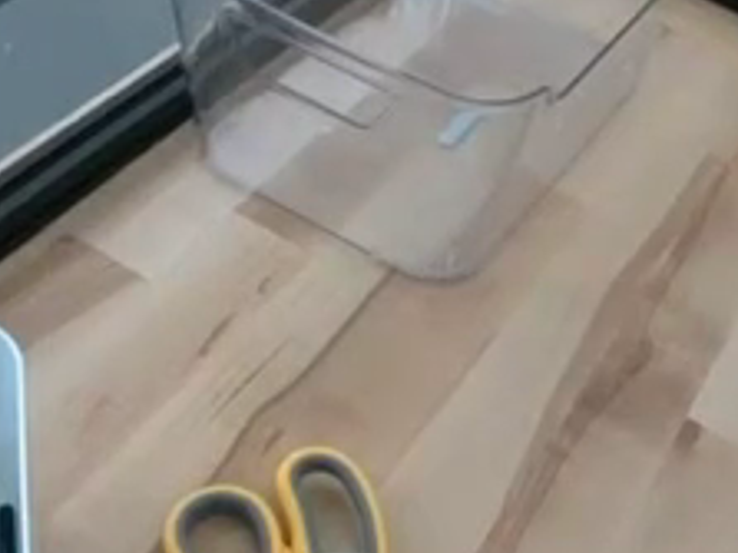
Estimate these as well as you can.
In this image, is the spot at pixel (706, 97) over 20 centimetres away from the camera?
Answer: Yep
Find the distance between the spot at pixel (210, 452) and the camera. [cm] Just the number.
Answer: 40.9
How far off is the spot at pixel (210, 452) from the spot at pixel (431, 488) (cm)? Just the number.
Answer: 8.4
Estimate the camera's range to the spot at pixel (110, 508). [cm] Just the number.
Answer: 38.9
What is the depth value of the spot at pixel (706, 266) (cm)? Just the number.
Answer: 50.7
